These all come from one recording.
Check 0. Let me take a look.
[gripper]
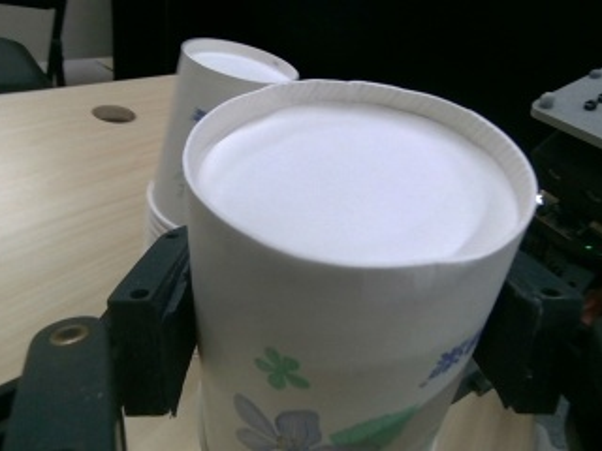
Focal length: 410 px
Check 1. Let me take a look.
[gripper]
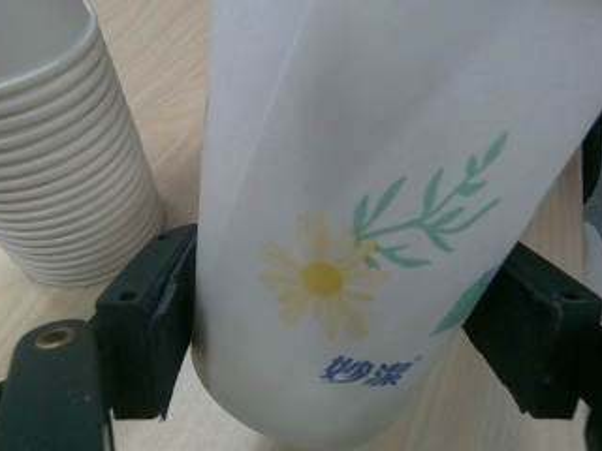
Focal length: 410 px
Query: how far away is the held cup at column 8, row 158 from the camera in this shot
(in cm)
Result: 12 centimetres
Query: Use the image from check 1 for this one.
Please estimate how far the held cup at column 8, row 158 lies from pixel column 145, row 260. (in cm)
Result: 8 centimetres
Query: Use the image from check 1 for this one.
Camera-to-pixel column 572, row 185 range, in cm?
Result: 24 centimetres
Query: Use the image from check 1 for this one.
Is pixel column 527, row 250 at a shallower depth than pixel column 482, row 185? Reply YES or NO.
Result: NO
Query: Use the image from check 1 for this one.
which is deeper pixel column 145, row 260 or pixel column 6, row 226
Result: pixel column 6, row 226
